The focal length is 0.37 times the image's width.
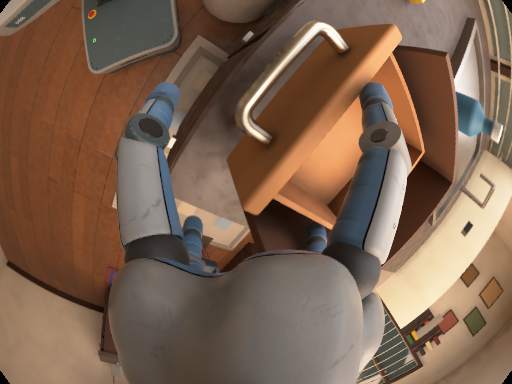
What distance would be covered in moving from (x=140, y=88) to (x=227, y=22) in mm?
615

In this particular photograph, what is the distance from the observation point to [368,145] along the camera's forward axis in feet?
0.218

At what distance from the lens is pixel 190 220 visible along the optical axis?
0.184m

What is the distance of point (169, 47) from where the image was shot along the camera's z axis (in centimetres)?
59.9

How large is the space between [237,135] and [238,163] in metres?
0.071

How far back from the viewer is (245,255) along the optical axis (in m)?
1.662

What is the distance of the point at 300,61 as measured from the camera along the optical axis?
179 mm

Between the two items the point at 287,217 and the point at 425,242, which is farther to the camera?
the point at 425,242

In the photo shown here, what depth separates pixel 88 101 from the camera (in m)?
0.720

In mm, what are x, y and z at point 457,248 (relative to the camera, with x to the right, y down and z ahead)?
(1419, 398, 726)

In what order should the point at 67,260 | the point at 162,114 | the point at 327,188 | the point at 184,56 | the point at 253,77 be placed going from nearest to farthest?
the point at 162,114
the point at 253,77
the point at 327,188
the point at 184,56
the point at 67,260

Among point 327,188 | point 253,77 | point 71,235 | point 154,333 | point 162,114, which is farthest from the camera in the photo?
point 71,235

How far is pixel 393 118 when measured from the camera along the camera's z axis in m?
0.067

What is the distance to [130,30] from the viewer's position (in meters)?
0.460

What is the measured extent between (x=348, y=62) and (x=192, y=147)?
18.1cm

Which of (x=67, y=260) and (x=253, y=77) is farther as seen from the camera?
(x=67, y=260)

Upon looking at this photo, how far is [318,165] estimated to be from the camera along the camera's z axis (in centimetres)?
21.4

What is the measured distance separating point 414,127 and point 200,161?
0.832ft

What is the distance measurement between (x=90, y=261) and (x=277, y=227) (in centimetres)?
228.1

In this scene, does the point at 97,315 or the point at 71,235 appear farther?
the point at 97,315

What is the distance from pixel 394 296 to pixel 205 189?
1.542m

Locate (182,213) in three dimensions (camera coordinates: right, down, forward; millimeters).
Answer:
(-555, 162, 1341)

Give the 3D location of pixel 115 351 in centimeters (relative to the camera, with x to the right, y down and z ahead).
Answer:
(-142.7, 161.9, 101.7)
